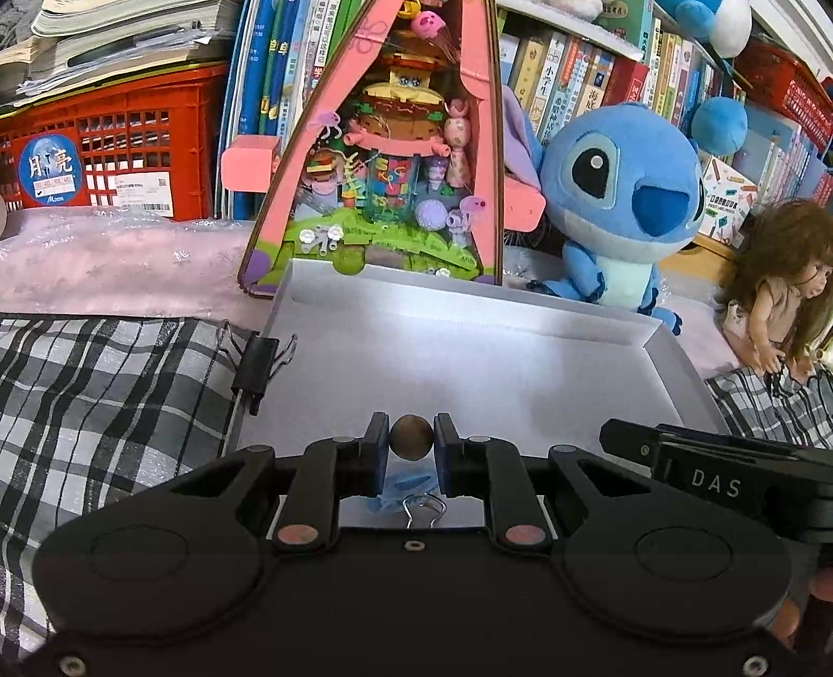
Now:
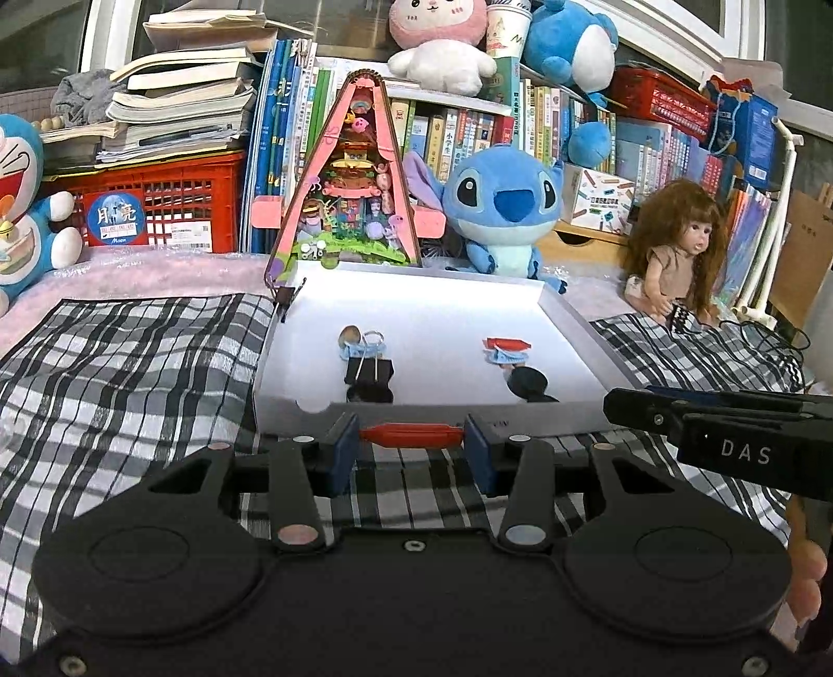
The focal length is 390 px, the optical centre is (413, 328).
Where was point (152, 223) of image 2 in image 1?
[92, 175]
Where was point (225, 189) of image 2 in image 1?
[189, 124]
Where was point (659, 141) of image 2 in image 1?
[789, 143]
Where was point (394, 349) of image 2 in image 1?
hidden
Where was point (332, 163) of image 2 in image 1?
[367, 88]
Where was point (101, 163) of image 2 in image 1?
[25, 97]
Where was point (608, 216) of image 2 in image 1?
[722, 222]
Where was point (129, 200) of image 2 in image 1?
[63, 144]
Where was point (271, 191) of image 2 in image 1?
[264, 127]
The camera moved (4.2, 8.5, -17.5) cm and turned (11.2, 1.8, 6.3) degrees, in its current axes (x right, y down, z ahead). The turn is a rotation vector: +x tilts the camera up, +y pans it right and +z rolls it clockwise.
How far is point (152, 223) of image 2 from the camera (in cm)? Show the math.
Same point in image 1: (92, 175)
Lens distortion: too large to triangulate
Depth ≈ 43.0 cm
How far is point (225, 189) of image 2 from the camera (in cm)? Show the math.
Same point in image 1: (189, 124)
Lens distortion: too large to triangulate
Depth ≈ 42.8 cm
